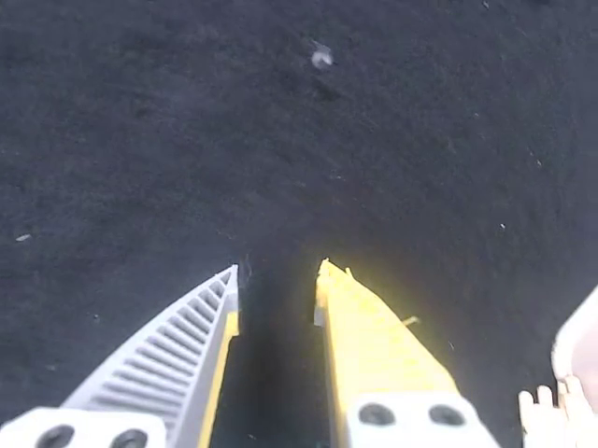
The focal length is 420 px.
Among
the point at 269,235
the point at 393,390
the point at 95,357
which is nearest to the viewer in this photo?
the point at 393,390

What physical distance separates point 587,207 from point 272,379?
180mm

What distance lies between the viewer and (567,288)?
20.6 centimetres

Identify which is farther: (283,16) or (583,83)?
(583,83)

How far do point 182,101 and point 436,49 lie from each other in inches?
4.52

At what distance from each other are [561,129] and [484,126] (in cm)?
5.0

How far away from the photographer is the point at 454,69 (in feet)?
0.623

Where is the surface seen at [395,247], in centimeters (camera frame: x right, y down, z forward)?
(4.4, 1.2, 17.3)

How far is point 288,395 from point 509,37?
7.50 inches

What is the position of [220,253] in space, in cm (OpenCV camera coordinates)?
(-2.4, 1.2, 14.8)

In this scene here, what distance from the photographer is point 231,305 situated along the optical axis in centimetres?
11.7

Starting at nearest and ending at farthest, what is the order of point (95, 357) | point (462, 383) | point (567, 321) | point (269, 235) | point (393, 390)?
1. point (393, 390)
2. point (95, 357)
3. point (269, 235)
4. point (462, 383)
5. point (567, 321)

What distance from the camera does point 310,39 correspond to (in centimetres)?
16.5

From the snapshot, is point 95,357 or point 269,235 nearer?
point 95,357

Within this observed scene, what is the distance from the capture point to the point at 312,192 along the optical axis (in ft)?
0.530

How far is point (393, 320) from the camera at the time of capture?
0.106 m

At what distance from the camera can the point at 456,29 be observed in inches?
7.59

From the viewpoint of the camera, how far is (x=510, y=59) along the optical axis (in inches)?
7.98

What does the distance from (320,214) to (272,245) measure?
2.3 cm

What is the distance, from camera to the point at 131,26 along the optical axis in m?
0.142

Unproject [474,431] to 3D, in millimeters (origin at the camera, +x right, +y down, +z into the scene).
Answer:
(31, 36, 71)

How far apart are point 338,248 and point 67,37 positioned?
117 mm

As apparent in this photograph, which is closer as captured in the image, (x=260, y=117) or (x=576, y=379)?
(x=260, y=117)
